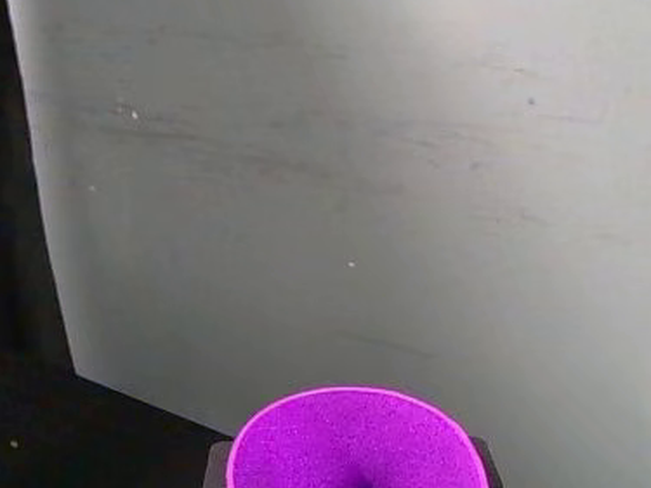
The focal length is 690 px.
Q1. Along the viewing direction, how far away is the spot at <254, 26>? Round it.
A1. Roughly 0.76 m

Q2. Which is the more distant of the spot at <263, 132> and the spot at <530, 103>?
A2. The spot at <263, 132>

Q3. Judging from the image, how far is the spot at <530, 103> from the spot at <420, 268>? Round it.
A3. Roughly 0.21 m

